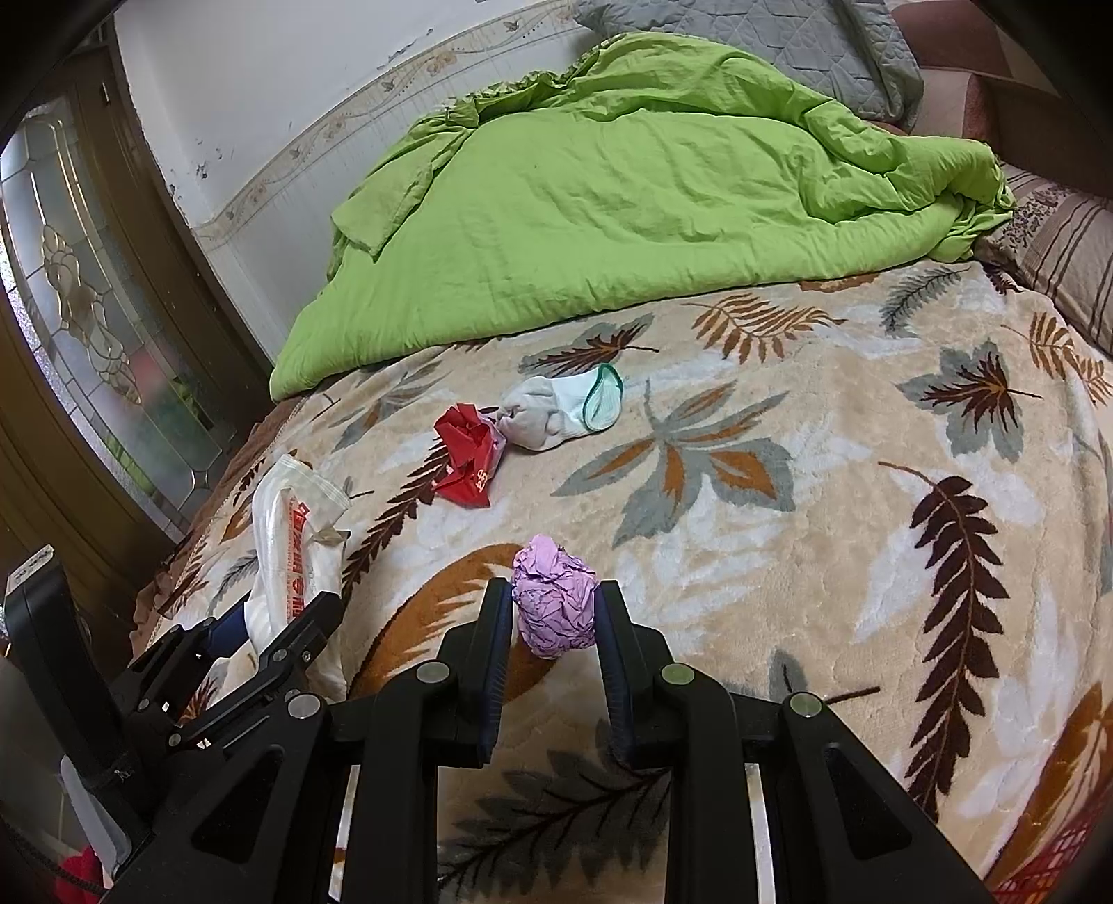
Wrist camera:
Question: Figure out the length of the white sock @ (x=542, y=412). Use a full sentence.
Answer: The estimated length of the white sock @ (x=542, y=412) is 0.099 m.

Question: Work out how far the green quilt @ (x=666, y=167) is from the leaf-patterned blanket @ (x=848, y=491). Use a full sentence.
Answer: From the green quilt @ (x=666, y=167) to the leaf-patterned blanket @ (x=848, y=491) it is 0.510 m.

